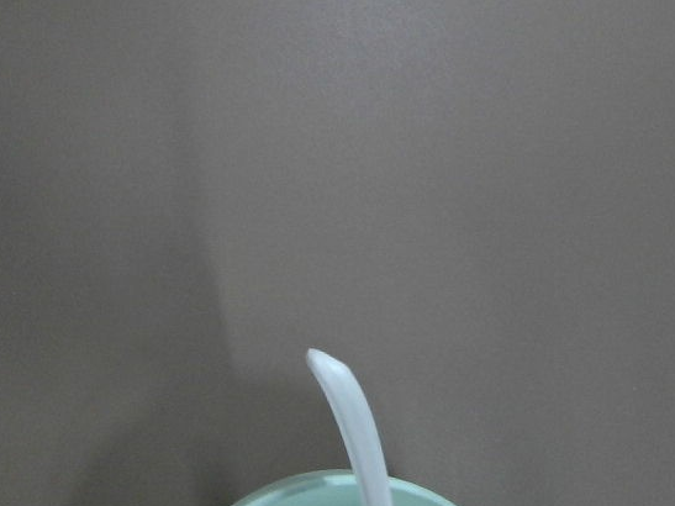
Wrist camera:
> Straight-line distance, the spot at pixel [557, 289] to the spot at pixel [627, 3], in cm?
About 15.4 centimetres
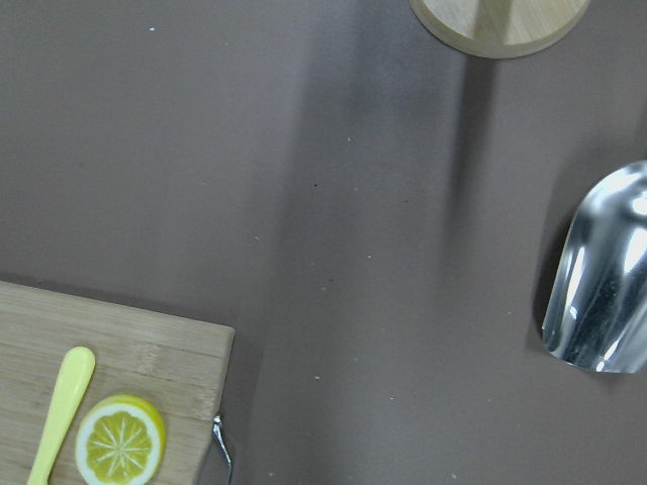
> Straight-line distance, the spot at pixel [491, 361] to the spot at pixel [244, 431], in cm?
About 18.8 centimetres
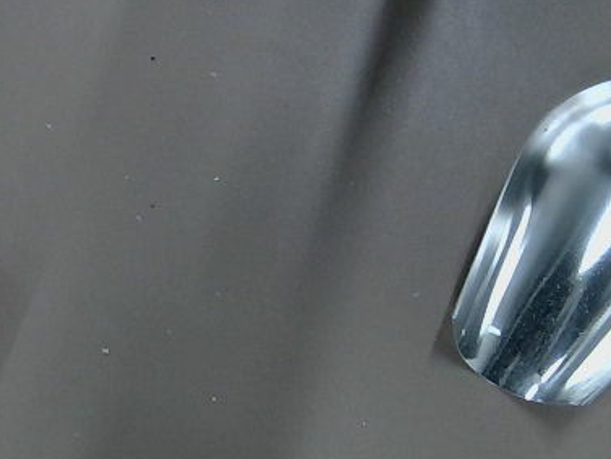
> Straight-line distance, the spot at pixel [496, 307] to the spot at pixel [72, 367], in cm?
About 19.7 centimetres
